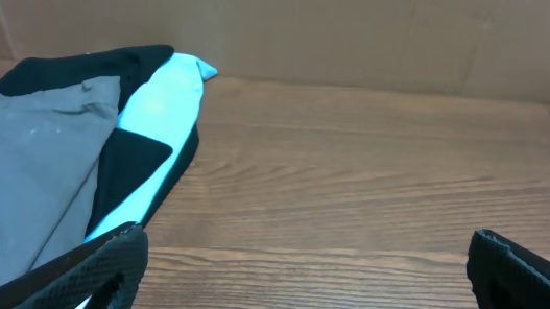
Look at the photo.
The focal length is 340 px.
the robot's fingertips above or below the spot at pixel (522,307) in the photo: Above
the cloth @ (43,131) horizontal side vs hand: Left
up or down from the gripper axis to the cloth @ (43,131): Down
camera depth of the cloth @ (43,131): 13.2 inches
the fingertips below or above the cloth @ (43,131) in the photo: Below
